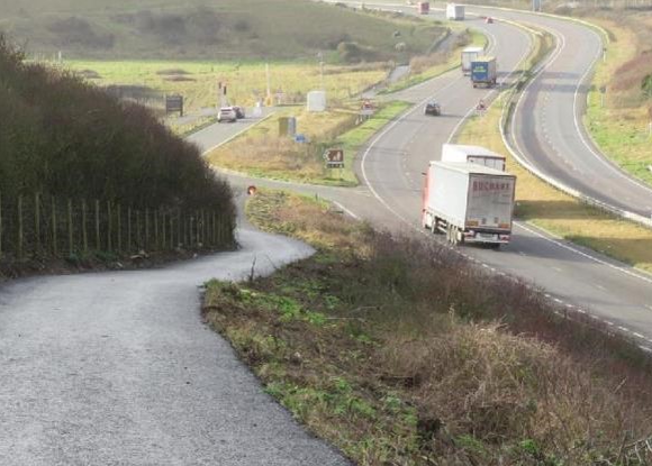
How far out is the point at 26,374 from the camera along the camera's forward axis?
12.9 metres

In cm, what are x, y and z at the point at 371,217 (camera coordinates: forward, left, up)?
(6455, -273, 94)

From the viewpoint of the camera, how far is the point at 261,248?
45407mm

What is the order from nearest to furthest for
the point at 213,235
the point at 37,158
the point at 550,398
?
the point at 550,398, the point at 37,158, the point at 213,235

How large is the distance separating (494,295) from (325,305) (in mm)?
8672

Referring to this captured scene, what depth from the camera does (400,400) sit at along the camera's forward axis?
13525 mm

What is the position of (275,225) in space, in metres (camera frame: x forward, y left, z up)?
(59.89, 2.80, 0.44)

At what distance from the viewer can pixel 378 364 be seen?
54.4ft

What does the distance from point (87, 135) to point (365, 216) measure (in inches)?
1271

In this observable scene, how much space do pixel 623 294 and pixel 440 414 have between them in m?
31.4

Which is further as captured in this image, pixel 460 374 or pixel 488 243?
pixel 488 243

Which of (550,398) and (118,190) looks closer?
(550,398)

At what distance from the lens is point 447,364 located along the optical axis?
621 inches

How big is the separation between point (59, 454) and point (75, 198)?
2375 centimetres

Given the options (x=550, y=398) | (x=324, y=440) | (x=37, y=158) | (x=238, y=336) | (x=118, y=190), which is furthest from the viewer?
(x=118, y=190)

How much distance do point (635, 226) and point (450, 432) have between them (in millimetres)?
49397

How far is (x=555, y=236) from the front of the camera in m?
58.7

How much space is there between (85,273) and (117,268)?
11.0ft

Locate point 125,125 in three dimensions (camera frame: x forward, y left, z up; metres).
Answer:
(38.14, 7.16, 3.85)

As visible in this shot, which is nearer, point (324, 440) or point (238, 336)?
point (324, 440)

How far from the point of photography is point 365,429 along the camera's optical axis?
11.3 meters

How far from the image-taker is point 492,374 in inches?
604

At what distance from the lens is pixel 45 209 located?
2947 centimetres
